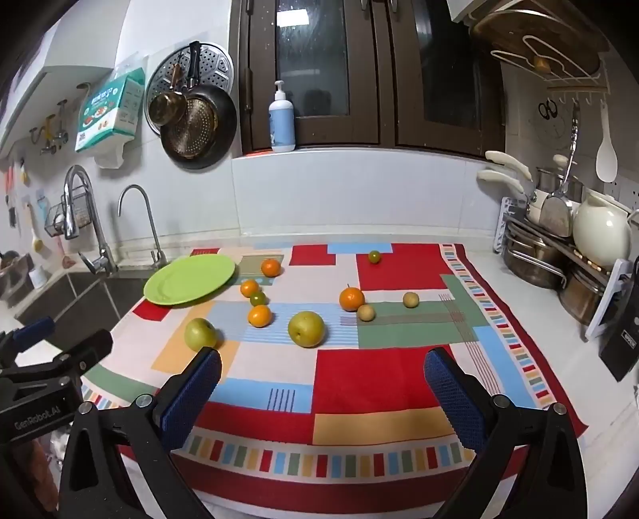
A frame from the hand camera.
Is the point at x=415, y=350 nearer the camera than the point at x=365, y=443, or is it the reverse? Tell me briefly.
I'd say the point at x=365, y=443.

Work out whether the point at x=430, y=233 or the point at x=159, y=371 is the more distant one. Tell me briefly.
The point at x=430, y=233 is the more distant one.

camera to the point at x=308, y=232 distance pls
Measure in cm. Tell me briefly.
61.0 centimeters from the camera.

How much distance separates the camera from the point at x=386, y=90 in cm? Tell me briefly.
I'd estimate 48.4 centimeters.

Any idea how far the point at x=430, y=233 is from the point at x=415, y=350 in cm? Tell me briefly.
Roughly 37.8 centimeters.

